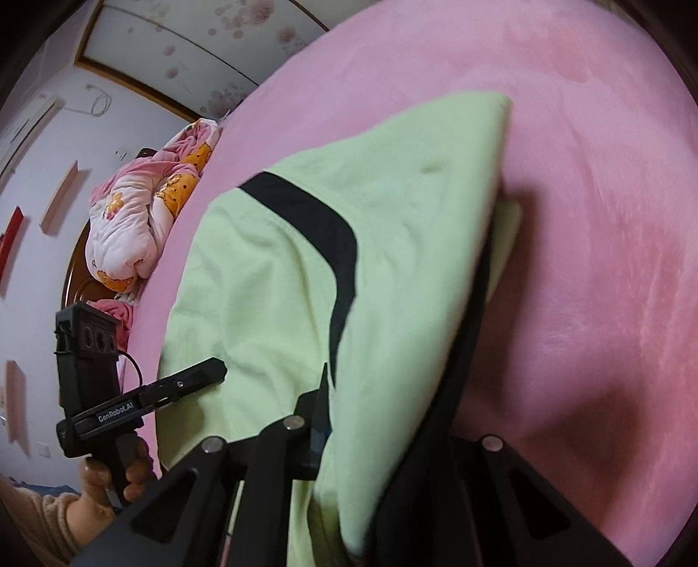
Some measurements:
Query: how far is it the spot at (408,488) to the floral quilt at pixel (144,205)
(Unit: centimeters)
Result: 118.2
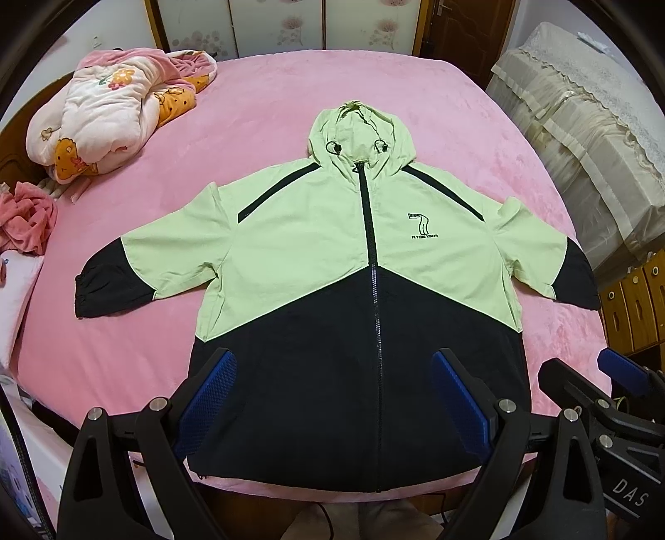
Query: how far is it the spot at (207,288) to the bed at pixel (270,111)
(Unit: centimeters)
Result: 59.1
